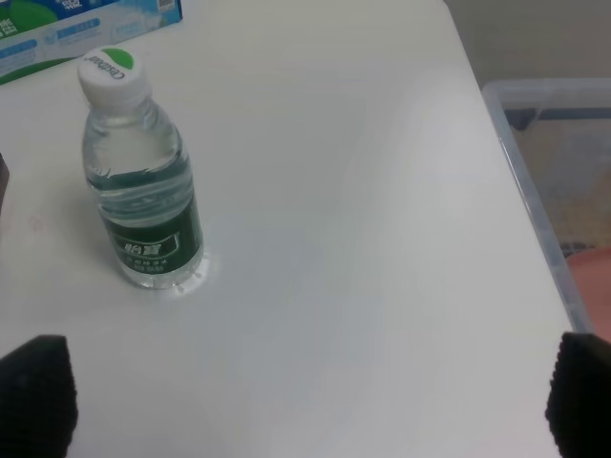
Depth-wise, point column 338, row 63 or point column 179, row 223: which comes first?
point column 179, row 223
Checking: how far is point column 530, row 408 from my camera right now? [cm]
37.8 centimeters
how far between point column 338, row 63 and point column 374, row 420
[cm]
35.9 centimeters
